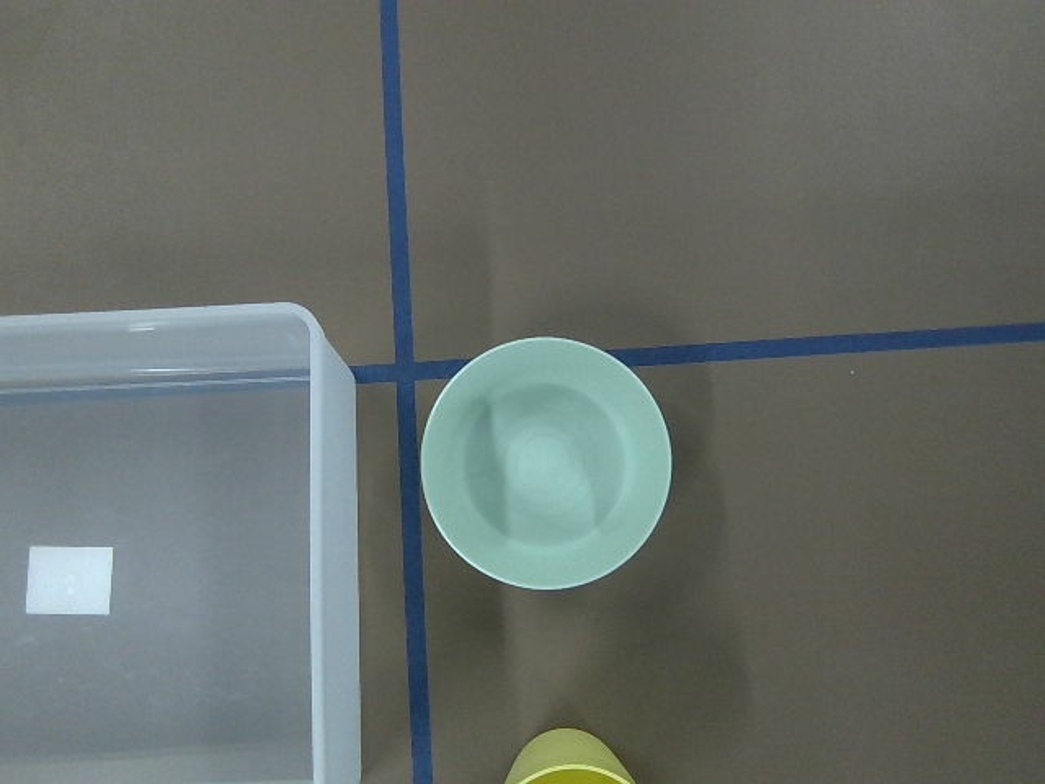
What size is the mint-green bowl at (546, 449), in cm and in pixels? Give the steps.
Actual span ≈ 12.0 cm
Edges: (546, 338), (546, 588)
Apparent span = 588 − 338 = 250 px
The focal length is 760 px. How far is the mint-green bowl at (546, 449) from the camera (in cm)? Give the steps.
Distance from the camera = focal length × actual span / apparent span = 760 × 12.0 / 250 = 36.5 cm
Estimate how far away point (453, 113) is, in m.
0.427
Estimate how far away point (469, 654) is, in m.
0.394
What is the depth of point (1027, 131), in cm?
42.5
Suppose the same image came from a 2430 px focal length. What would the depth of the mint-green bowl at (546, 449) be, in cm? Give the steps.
Distance from the camera = focal length × actual span / apparent span = 2430 × 12.0 / 250 = 116.6 cm
